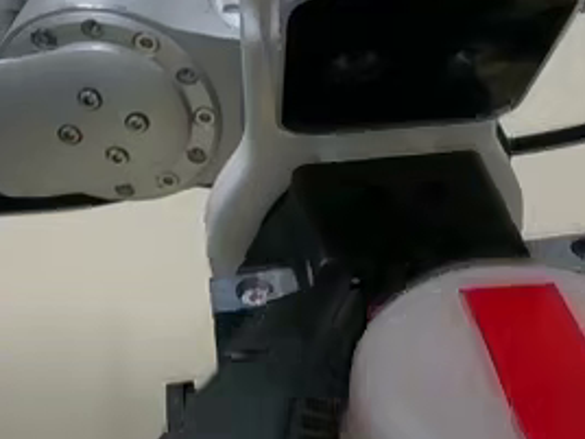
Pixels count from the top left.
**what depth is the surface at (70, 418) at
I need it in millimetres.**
336 millimetres

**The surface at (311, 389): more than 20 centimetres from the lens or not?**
no

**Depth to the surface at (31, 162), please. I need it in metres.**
0.217 metres

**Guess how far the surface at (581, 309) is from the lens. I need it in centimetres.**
9.2 centimetres

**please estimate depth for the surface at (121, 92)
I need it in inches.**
7.9 inches

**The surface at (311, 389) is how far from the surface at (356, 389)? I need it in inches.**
0.5 inches

